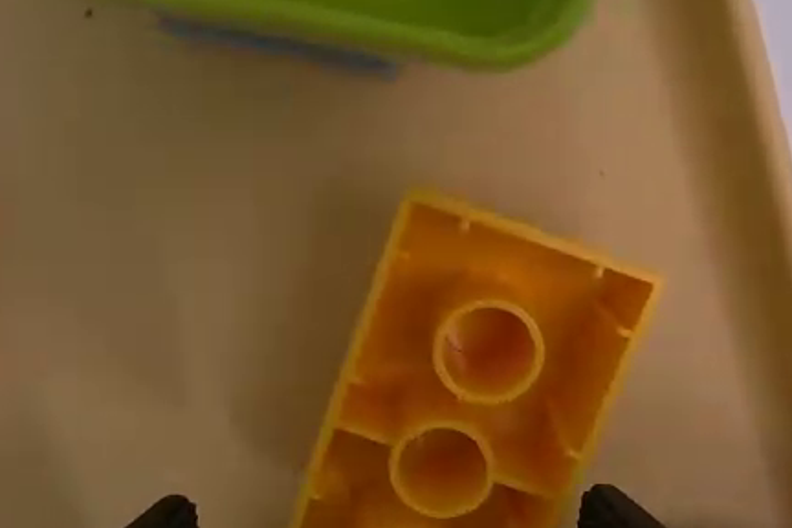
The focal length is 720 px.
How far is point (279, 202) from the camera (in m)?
0.107
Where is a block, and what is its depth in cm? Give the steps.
Position in the image: (499, 332)
Edge pixels: (327, 413), (563, 499)
Size in the image = sqrt((563 - 327)**2 + (499 - 413)**2) = 251 px
Actual size ~ 3.2 cm
Distance from the camera = focal length * actual size / size in the image = 720 * 3.2 / 251 = 9.2 cm
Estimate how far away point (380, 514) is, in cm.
9.7
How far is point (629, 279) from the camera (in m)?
0.088
